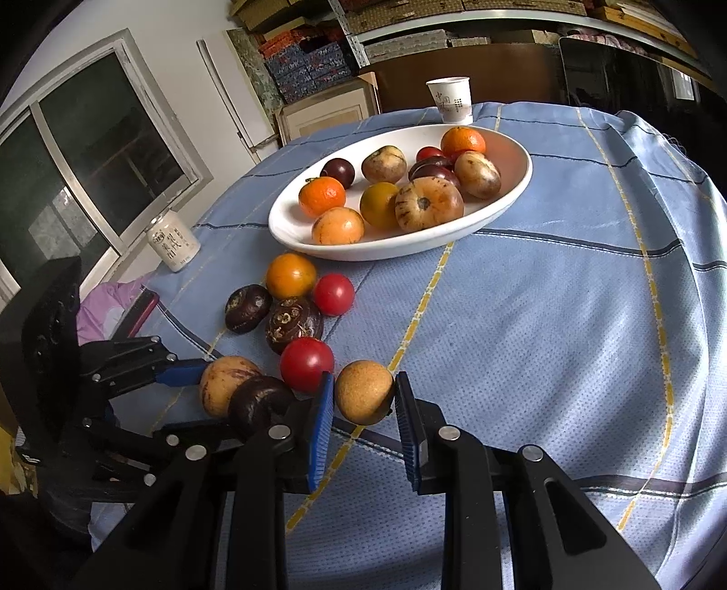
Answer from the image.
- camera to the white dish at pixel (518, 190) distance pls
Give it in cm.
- approximately 15.7 cm
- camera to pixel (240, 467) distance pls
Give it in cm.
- approximately 6.1 cm
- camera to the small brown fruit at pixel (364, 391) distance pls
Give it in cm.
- approximately 11.2 cm
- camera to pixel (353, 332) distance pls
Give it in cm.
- approximately 17.8 cm
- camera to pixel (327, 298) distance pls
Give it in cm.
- approximately 17.8 cm
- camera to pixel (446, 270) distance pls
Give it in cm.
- approximately 18.5 cm
